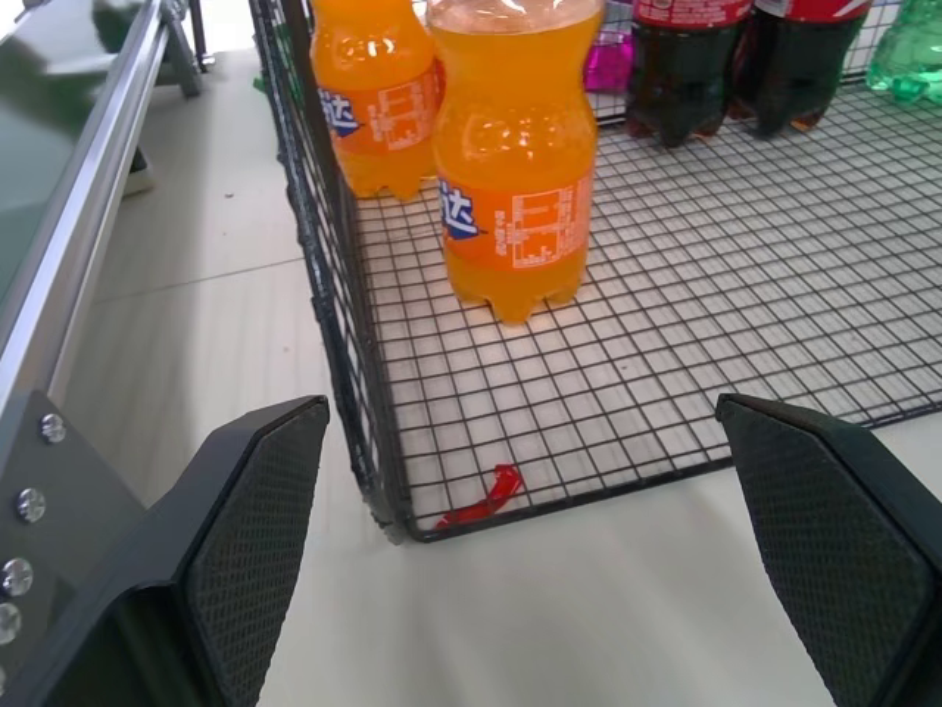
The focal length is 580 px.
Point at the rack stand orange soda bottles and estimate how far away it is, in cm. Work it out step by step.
Pixel: (514, 161)
Opposite edges: (436, 162), (595, 162)
Apparent size = 595 - 436 = 159 px
Physical size ≈ 5.8 cm
Depth = focal length * physical size / apparent size = 580 * 5.8 / 159 = 21.2 cm
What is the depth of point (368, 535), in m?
0.187
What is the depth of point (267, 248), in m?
0.307
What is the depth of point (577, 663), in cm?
15.5
